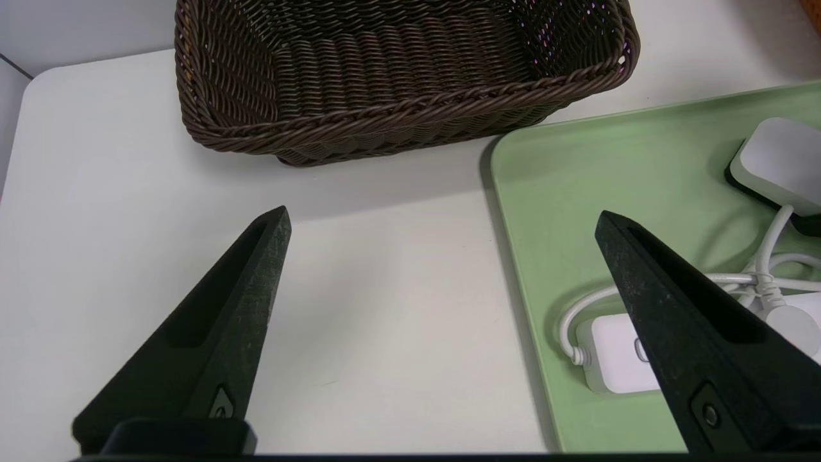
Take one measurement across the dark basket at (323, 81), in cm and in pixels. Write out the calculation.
Physical size: about 28.4 cm
Edges: (177, 82), (623, 82)
Size in the image = 623 - 177 = 446 px
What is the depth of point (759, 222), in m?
0.314
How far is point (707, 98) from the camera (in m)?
0.358
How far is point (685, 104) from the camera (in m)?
0.347
